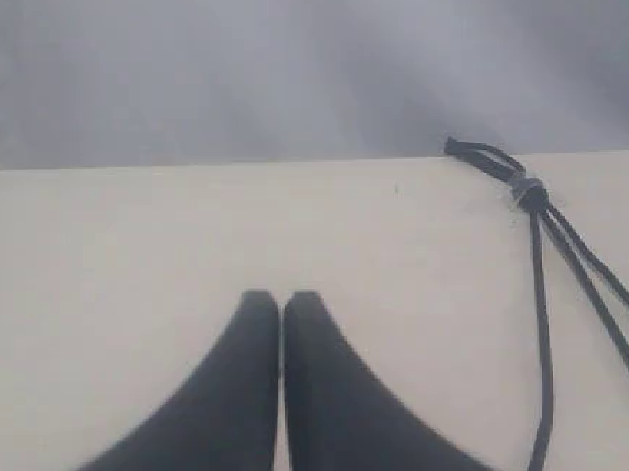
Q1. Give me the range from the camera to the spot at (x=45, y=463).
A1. 37.8 centimetres.

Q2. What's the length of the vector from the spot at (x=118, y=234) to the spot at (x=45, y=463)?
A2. 24.9 centimetres.

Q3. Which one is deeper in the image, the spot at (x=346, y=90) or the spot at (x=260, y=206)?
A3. The spot at (x=346, y=90).

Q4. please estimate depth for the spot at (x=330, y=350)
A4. 9.6 centimetres.

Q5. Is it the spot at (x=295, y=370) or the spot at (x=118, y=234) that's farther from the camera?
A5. The spot at (x=118, y=234).

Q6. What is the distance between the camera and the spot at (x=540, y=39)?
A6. 103.3 centimetres.

